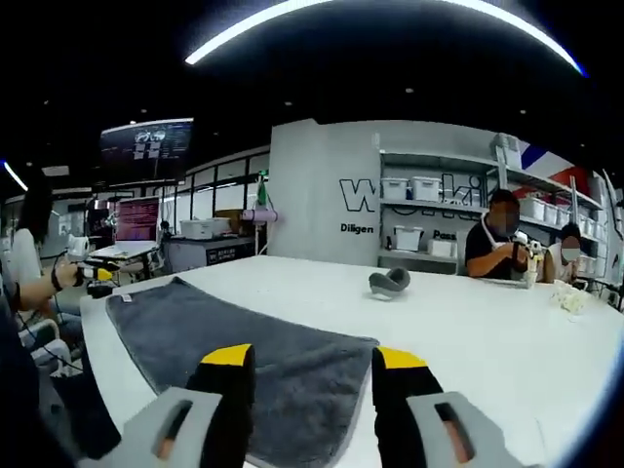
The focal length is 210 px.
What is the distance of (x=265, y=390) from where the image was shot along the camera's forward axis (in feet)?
0.767

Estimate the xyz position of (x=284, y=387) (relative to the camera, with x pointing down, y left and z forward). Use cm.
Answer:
(19.3, 4.2, 24.4)

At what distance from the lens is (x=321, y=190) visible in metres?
2.870

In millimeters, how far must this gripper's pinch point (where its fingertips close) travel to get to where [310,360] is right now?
221

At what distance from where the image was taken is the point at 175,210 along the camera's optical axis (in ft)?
15.547

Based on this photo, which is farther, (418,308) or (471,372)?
(418,308)

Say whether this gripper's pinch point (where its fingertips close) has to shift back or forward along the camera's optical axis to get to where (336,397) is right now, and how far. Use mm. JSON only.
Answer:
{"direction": "forward", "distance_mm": 101}

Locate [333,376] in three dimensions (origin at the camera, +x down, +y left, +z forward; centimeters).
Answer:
(19.1, -3.1, 27.2)

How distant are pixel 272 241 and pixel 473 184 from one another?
3058mm

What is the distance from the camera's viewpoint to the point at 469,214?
2.124 m

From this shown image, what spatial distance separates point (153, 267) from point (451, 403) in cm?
278.9

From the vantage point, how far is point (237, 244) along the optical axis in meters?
2.654

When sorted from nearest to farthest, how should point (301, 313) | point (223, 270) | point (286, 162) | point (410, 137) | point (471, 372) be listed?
point (471, 372) → point (301, 313) → point (223, 270) → point (410, 137) → point (286, 162)

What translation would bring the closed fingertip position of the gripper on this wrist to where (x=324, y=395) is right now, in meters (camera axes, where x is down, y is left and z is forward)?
(0.142, -0.003, 0.105)

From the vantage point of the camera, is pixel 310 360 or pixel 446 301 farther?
pixel 446 301

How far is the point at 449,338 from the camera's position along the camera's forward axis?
1.187ft

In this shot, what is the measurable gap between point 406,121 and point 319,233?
212.2 centimetres

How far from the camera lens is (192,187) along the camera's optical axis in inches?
178.59

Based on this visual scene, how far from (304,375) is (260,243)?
283.0 centimetres

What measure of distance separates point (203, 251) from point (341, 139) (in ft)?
7.882

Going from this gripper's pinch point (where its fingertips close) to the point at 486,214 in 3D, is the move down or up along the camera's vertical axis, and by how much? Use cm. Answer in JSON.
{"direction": "up", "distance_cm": 30.0}

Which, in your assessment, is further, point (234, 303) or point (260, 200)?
point (260, 200)

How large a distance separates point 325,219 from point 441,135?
213.5cm

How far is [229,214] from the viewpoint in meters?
2.968

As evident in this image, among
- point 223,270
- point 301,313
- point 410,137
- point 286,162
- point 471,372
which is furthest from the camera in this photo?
point 286,162

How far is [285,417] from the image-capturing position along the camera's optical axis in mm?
189

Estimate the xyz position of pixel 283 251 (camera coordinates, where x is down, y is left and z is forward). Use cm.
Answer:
(-0.6, 46.0, 307.7)
